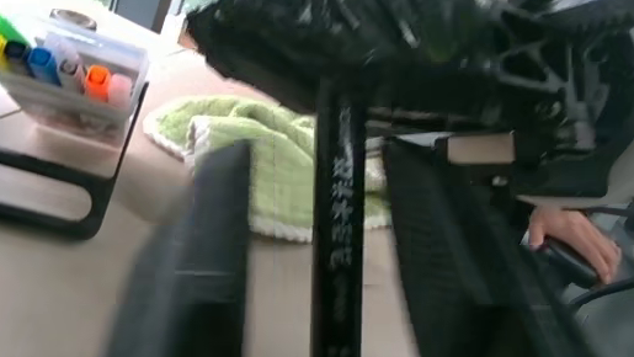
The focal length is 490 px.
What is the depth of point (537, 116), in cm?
10.2
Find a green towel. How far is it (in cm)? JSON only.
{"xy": [195, 126], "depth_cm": 33.7}
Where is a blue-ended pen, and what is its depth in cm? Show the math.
Location: (42, 64)
Edges: (38, 46), (45, 81)
Span in pixels = √((45 − 38)² + (81 − 46)²) = 36 px
Actual span ≈ 1.7 cm
Depth = focal length × actual span ÷ span in pixels = 490 × 1.7 ÷ 36 = 23.1 cm
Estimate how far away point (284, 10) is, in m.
0.096
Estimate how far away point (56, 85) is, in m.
0.236
